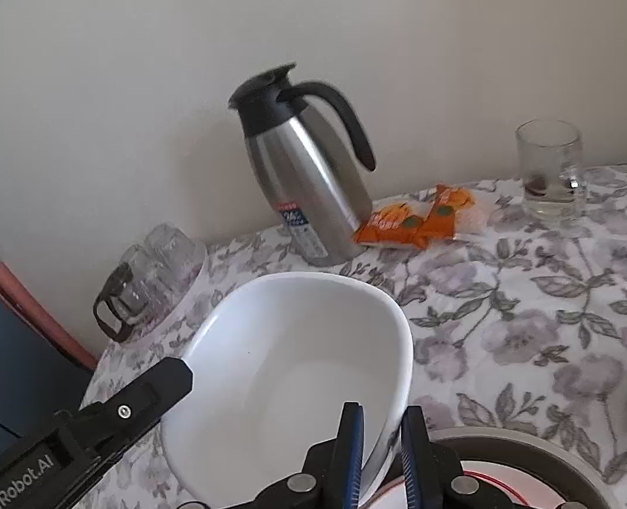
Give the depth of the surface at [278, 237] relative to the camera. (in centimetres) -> I'd say 64 centimeters.
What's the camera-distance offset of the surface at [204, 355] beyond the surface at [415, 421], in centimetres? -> 7 centimeters behind.
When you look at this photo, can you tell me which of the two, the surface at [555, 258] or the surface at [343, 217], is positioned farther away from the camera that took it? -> The surface at [343, 217] lies farther out.
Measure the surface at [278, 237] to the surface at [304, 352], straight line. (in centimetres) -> It comes to 48 centimeters.
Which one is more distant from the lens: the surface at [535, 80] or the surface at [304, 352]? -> The surface at [535, 80] is further.
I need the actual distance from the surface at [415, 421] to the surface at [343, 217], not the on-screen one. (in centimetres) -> roughly 39 centimeters
